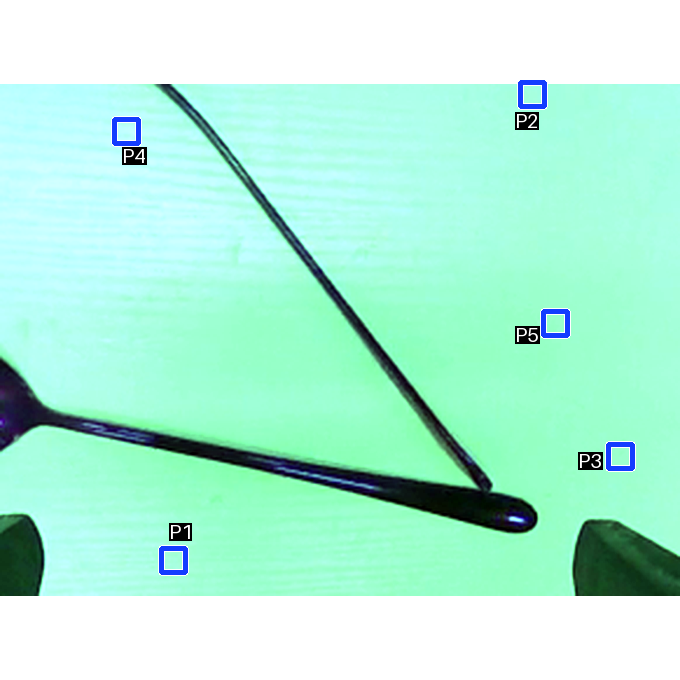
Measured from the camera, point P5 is 28 cm away.
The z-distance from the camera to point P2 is 28 cm.
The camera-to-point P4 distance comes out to 27 cm.
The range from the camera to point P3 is 28 cm.
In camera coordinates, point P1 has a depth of 27 cm.
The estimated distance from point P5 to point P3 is 5 cm.
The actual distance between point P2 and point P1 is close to 17 cm.
